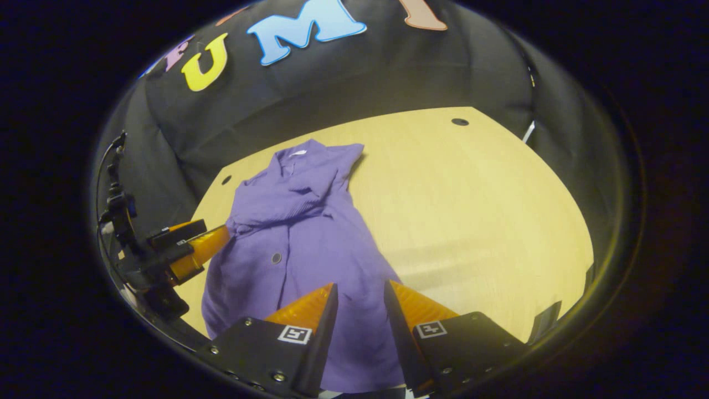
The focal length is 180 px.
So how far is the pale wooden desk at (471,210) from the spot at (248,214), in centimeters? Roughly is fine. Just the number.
39
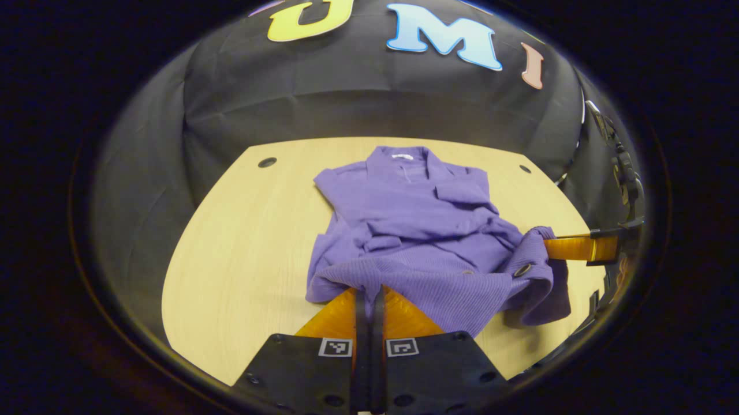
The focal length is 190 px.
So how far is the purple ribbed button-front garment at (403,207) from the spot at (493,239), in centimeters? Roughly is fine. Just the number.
17
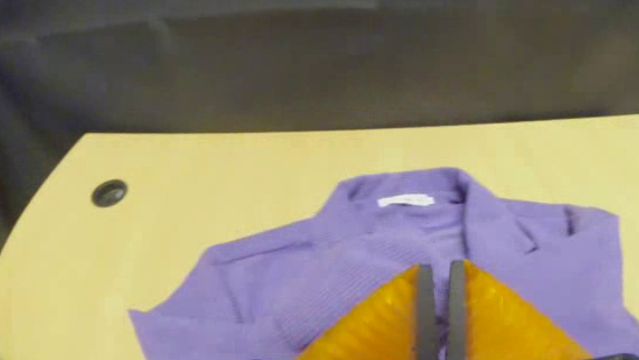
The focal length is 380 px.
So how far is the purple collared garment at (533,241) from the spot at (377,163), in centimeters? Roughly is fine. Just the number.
22
